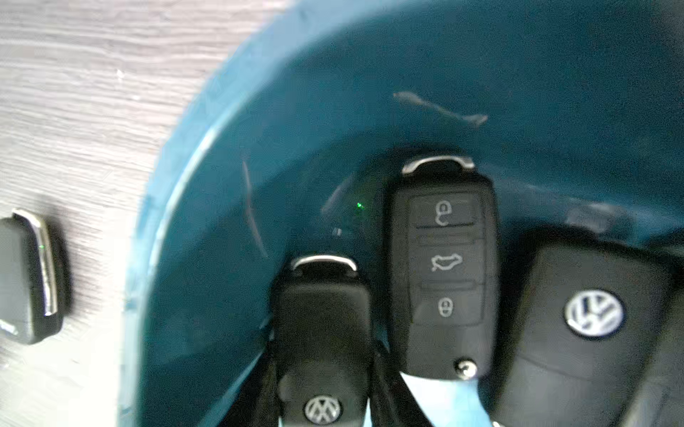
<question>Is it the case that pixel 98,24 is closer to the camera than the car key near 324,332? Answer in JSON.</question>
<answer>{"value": false}</answer>
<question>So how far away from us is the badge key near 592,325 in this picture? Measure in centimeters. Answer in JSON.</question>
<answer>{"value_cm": 6.1}</answer>
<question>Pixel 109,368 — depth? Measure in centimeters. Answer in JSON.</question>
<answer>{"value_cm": 15.4}</answer>
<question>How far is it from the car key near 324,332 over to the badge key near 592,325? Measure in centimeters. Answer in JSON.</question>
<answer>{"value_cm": 7.1}</answer>
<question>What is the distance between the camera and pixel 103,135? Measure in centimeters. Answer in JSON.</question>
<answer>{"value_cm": 12.0}</answer>
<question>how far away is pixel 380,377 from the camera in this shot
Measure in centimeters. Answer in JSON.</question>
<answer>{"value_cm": 7.3}</answer>
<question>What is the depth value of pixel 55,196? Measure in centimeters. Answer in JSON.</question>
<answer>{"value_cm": 13.7}</answer>
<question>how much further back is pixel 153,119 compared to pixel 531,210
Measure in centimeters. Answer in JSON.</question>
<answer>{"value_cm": 4.0}</answer>
